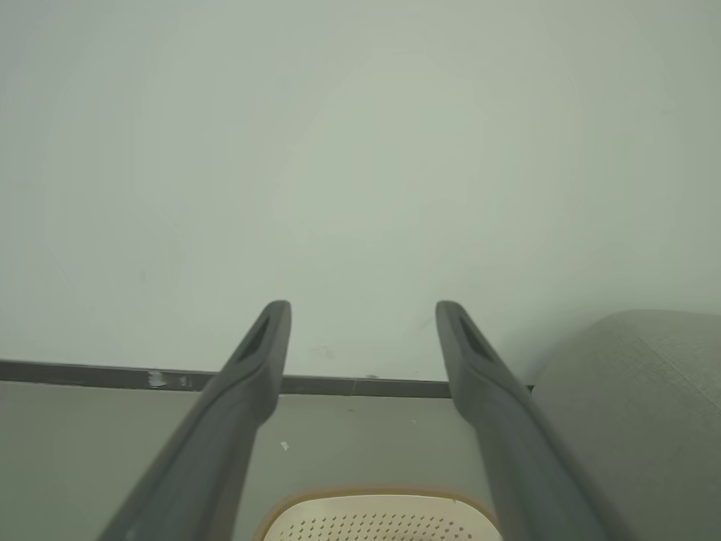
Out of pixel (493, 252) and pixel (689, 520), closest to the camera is pixel (689, 520).
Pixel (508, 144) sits 50.7 centimeters from the camera.
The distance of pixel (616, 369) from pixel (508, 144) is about 35.8 centimeters.
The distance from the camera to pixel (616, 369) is 51.4 centimeters.
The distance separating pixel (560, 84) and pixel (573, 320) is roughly 44.9 centimeters.
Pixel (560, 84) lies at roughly 46.8 centimeters from the camera.
